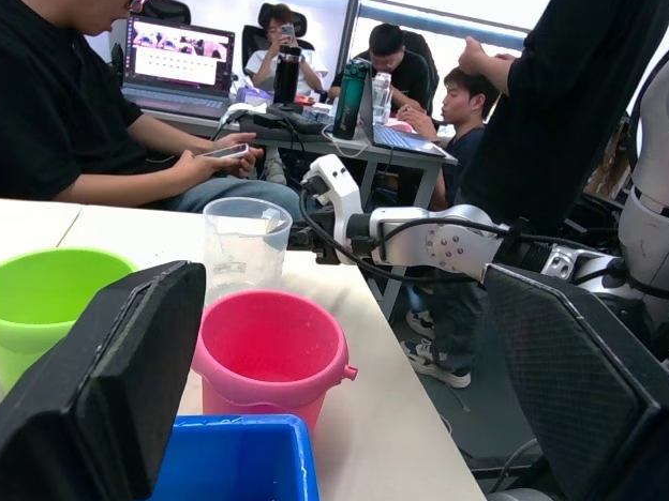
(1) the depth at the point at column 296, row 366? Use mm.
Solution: 343 millimetres
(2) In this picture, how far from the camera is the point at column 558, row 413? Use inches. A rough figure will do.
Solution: 3 inches
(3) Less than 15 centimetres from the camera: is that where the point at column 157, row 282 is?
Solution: yes
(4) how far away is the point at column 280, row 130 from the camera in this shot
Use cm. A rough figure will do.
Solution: 111 centimetres
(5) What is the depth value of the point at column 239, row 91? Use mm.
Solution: 1297 millimetres
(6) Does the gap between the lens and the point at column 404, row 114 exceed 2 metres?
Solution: no
